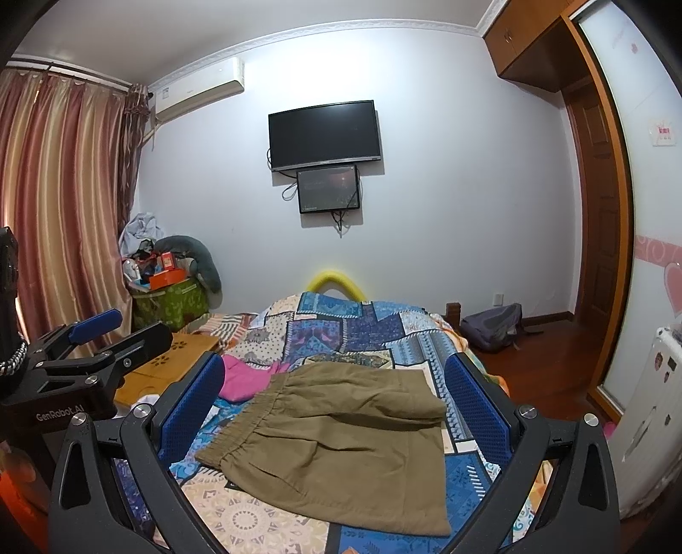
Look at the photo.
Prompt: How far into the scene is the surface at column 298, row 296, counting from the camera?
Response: 1.12 meters

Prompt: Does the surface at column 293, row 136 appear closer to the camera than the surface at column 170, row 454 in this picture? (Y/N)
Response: N

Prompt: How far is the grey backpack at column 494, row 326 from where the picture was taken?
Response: 1.47 meters

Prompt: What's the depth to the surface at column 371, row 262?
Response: 1.76 meters

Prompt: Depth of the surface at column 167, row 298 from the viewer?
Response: 1.49 meters

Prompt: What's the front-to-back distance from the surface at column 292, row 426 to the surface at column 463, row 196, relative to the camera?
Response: 1.19 meters

